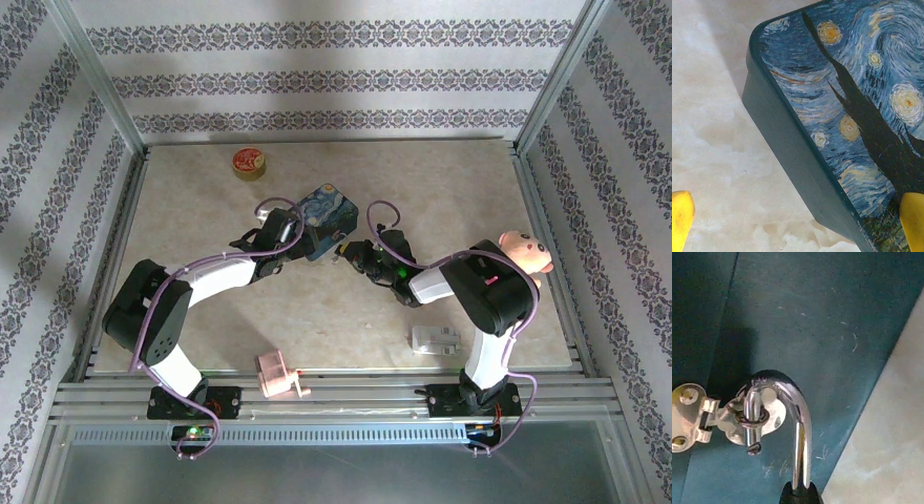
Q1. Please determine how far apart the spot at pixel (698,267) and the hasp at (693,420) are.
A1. Around 3.9 cm

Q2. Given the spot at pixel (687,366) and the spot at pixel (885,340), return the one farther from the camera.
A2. The spot at pixel (885,340)

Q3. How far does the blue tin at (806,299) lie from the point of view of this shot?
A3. Around 9.7 cm

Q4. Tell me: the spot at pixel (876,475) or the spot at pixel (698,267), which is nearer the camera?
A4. The spot at pixel (698,267)

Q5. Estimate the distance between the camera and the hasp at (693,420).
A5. Around 9.7 cm

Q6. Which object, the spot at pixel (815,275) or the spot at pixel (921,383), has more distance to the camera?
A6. The spot at pixel (921,383)

